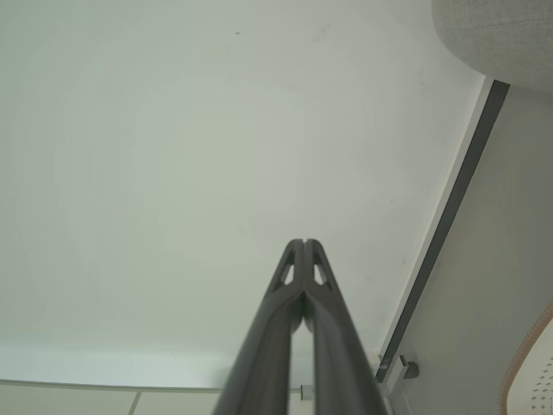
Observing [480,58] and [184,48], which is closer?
[480,58]

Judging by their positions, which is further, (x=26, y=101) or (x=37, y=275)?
(x=37, y=275)

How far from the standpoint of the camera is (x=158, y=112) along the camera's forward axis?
2.120ft

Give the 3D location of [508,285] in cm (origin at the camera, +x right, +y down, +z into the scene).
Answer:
(49.9, 16.6, 53.2)

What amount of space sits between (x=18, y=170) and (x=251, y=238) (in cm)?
57.3

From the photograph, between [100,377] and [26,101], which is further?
[100,377]

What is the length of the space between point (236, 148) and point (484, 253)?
0.643 meters

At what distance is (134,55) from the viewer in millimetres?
594

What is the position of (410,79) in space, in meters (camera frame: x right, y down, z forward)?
(0.286, -0.275, 0.591)

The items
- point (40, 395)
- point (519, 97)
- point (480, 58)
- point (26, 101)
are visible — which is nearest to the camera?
point (480, 58)

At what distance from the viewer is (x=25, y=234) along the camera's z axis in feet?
2.610

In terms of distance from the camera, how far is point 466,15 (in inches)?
10.39

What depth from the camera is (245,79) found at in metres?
0.608

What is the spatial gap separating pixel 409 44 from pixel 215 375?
1255mm

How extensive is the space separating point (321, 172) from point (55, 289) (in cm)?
87.9

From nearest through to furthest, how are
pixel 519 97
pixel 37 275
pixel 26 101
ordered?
pixel 519 97 < pixel 26 101 < pixel 37 275

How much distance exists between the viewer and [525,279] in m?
0.493

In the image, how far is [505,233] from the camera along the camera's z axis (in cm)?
55.6

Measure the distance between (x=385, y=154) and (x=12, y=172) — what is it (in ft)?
2.924

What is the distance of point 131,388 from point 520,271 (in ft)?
4.277

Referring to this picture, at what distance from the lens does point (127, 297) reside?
905 mm

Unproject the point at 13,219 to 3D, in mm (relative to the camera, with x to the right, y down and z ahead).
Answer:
(-684, 33, 773)

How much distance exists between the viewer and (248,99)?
626mm
